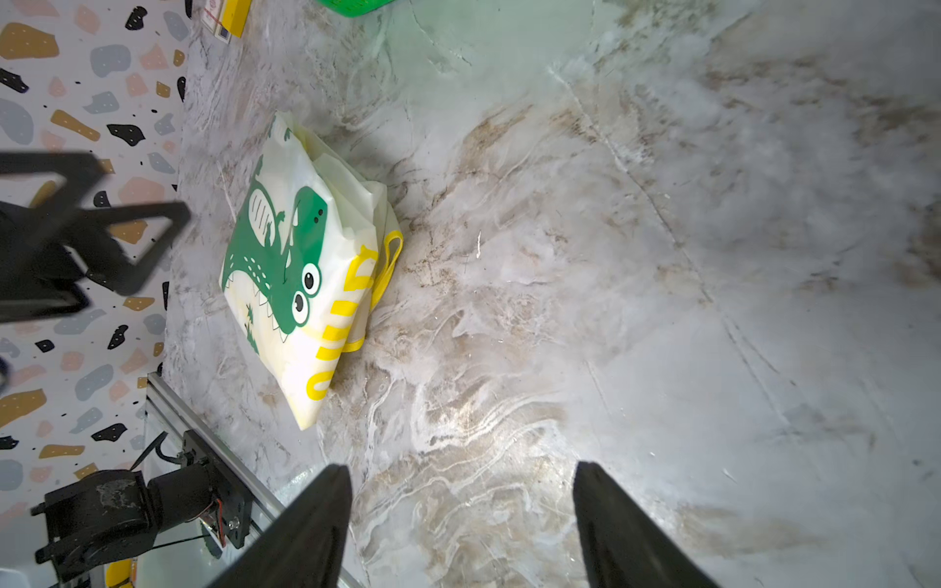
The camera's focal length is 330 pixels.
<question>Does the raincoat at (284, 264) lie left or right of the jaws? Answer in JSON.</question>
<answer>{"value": "left"}</answer>
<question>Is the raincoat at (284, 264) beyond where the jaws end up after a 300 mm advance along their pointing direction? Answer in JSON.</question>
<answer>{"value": false}</answer>
